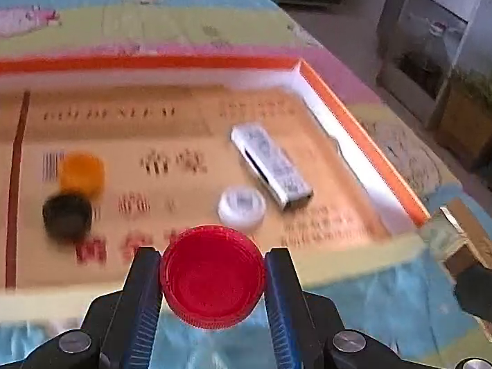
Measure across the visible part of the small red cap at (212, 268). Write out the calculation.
True size ≈ 3.1 cm
Opposite edges: (212, 225), (212, 329)
Size in pixels = 329 − 225 = 104 px
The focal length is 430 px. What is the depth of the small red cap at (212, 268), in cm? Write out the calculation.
Depth = focal length × true size / size in pixels = 430 × 3.1 / 104 = 12.8 cm
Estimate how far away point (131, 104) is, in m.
0.360
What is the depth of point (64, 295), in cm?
18.3
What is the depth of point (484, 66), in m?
1.322
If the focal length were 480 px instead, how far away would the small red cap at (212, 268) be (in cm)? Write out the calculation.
Depth = focal length × true size / size in pixels = 480 × 3.1 / 104 = 14.3 cm
